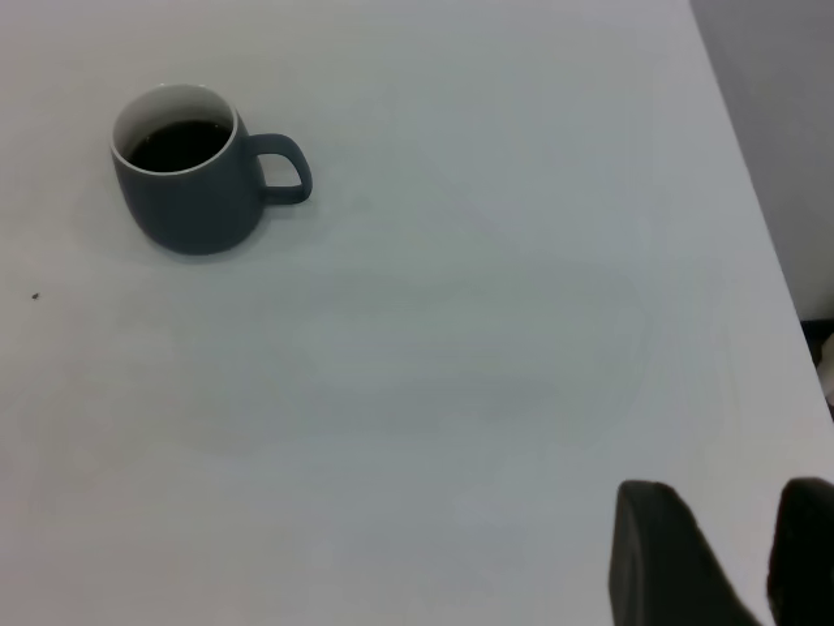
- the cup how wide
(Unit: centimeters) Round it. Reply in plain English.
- The cup is roughly 9 cm across.
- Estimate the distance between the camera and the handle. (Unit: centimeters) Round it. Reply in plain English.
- The scene depth at the handle is 55 cm.
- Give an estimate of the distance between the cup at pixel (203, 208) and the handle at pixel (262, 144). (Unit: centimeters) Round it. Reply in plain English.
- The cup at pixel (203, 208) and the handle at pixel (262, 144) are 7 cm apart.
